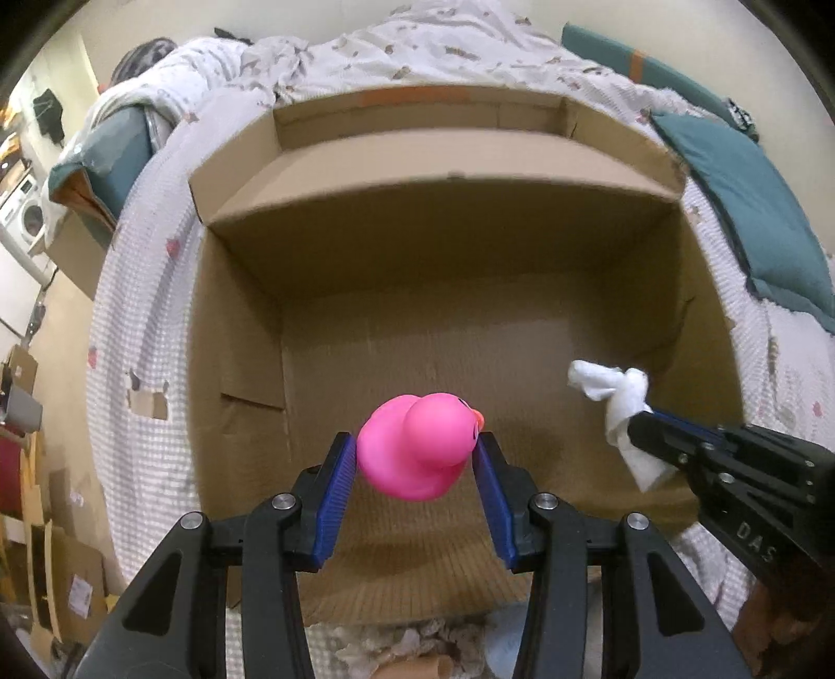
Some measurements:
- Width of the pink rubber duck please. (Unit: centimetres) Answer in a sentence.
- For the pink rubber duck, the width is 4.1 centimeters.
- Report the depth value at the open cardboard box. (Unit: centimetres) Answer in a sentence.
- Relative to the camera, the open cardboard box sits at a depth of 19.3 centimeters.
- how far the open cardboard box at (470, 251) from the pink rubber duck at (418, 449)
(Unit: centimetres) Answer in a sentence.
- Measured point to point, the open cardboard box and the pink rubber duck are 13.5 centimeters apart.
